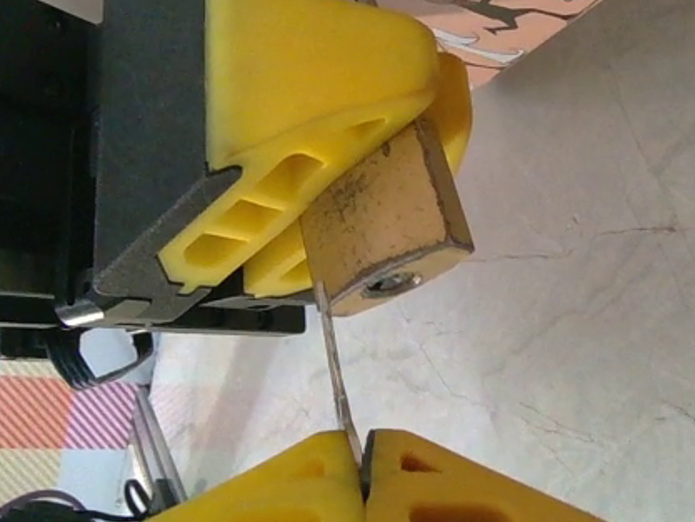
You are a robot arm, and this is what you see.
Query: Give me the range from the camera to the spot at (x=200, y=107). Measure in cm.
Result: I'd estimate 10.1 centimetres.
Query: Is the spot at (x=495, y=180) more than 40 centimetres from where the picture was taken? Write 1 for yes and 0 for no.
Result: 0
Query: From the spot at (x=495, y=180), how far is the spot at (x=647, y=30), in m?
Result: Just about 0.074 metres.
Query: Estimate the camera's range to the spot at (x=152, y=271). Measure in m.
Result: It's roughly 0.119 metres from the lens.
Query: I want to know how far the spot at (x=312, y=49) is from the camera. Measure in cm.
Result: 10.2 centimetres, roughly.
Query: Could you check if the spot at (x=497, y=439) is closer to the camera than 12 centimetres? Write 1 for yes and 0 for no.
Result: 0
